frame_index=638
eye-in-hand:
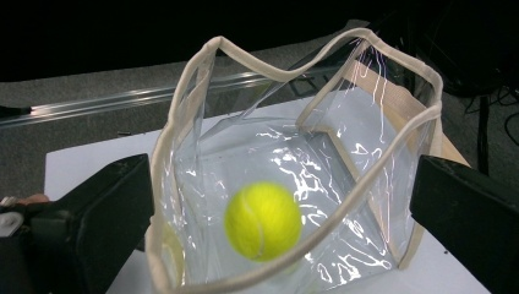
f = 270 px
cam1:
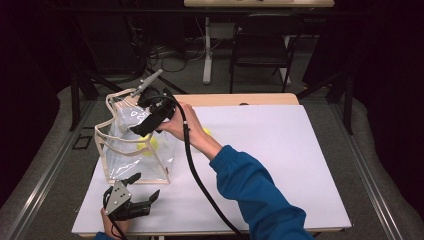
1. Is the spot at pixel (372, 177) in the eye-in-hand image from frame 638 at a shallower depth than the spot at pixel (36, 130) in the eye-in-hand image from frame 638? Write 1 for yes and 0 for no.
1
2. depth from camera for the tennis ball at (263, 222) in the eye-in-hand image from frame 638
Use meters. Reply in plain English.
The scene depth at the tennis ball at (263, 222) in the eye-in-hand image from frame 638 is 0.284 m.
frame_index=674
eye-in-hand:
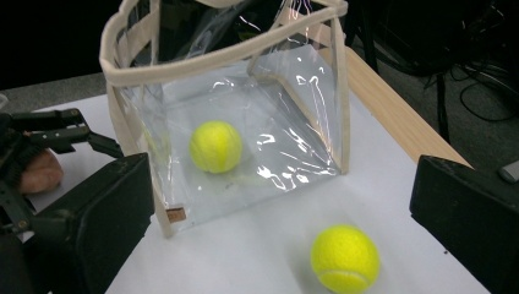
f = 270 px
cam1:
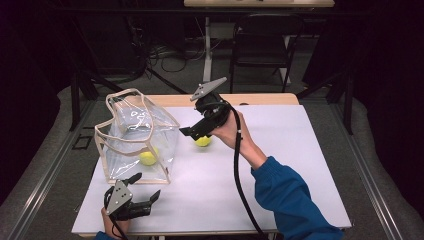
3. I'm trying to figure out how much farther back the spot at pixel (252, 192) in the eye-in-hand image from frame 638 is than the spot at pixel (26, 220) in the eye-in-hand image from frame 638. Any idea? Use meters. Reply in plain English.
The distance from the camera to the spot at pixel (252, 192) in the eye-in-hand image from frame 638 exceeds that to the spot at pixel (26, 220) in the eye-in-hand image from frame 638 by 0.111 m.
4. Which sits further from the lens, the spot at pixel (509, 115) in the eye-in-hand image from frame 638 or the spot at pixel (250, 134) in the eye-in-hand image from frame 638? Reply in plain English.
Comparing the spot at pixel (250, 134) in the eye-in-hand image from frame 638 with the spot at pixel (509, 115) in the eye-in-hand image from frame 638, the object at greater depth is the spot at pixel (509, 115) in the eye-in-hand image from frame 638.
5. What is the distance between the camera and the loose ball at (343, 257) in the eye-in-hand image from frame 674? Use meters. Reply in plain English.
In camera coordinates, the loose ball at (343, 257) in the eye-in-hand image from frame 674 has a depth of 0.246 m.
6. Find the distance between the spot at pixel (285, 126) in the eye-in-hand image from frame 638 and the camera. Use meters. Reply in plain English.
The distance between the camera and the spot at pixel (285, 126) in the eye-in-hand image from frame 638 comes out to 0.399 m.
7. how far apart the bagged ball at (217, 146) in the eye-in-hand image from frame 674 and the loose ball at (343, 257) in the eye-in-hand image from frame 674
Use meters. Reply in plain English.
The actual distance between the bagged ball at (217, 146) in the eye-in-hand image from frame 674 and the loose ball at (343, 257) in the eye-in-hand image from frame 674 is close to 0.178 m.
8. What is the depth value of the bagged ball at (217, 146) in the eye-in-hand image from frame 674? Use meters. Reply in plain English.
The distance between the lens and the bagged ball at (217, 146) in the eye-in-hand image from frame 674 is 0.314 m.
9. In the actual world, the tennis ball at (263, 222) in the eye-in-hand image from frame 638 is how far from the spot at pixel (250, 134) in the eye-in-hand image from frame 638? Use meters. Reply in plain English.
The estimated distance from the spot at pixel (250, 134) in the eye-in-hand image from frame 638 to the tennis ball at (263, 222) in the eye-in-hand image from frame 638 is 0.149 m.
